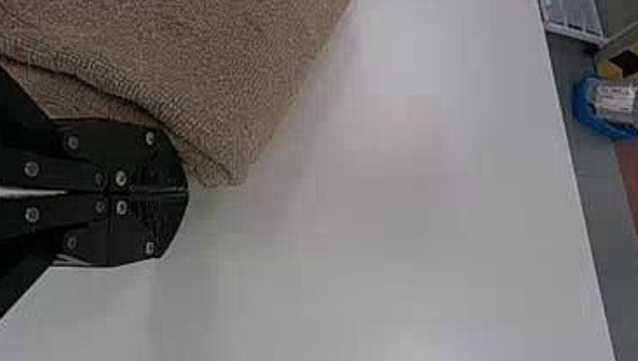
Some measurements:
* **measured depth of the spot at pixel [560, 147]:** 0.34 meters
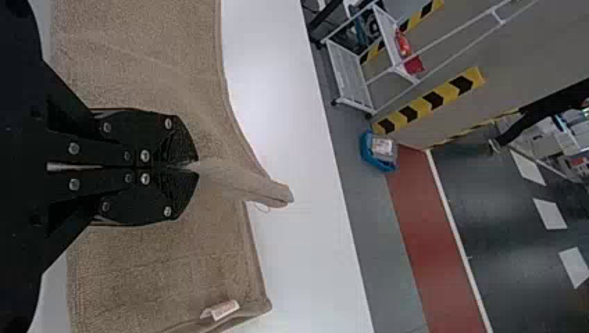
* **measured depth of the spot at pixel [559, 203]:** 6.56 meters
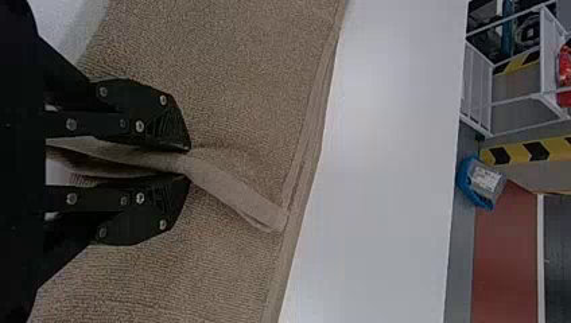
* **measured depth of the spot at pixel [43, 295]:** 0.17 meters
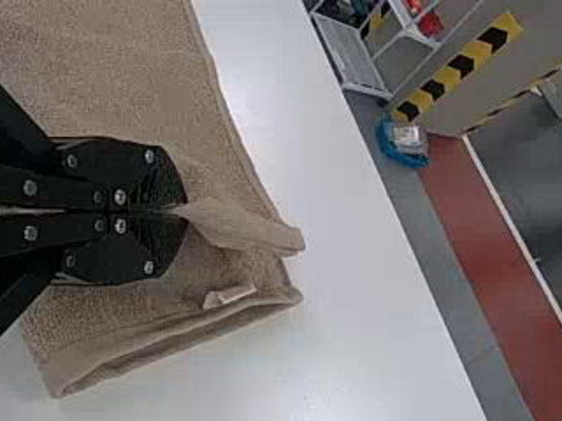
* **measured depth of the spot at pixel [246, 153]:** 0.33 meters
